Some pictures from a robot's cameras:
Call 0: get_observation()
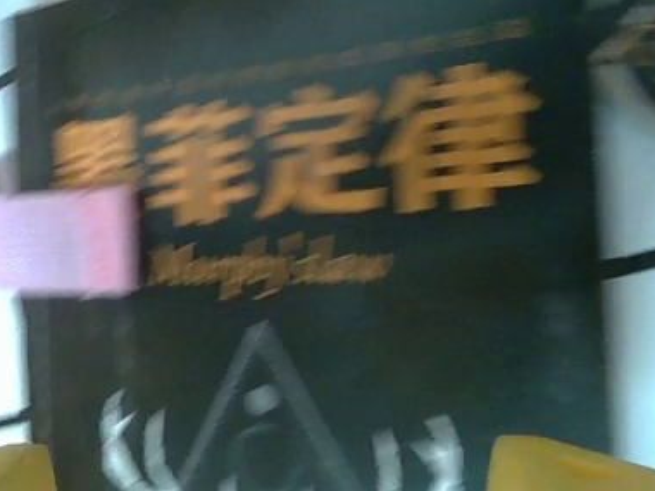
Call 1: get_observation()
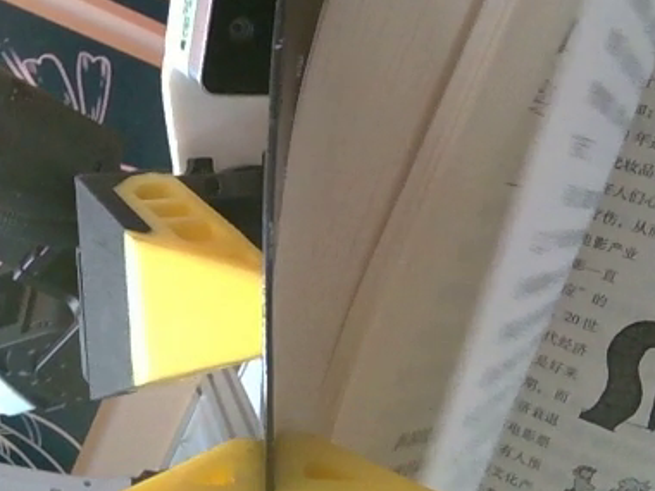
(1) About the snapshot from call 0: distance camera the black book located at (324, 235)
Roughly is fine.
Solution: 15 cm
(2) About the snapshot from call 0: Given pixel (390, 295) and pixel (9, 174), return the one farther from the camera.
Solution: pixel (9, 174)
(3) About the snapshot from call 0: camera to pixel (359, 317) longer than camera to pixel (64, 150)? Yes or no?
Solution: no
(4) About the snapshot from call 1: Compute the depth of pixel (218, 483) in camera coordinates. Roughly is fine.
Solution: 8 cm
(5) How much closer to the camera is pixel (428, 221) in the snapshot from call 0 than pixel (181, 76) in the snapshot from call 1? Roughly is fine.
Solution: 7 cm
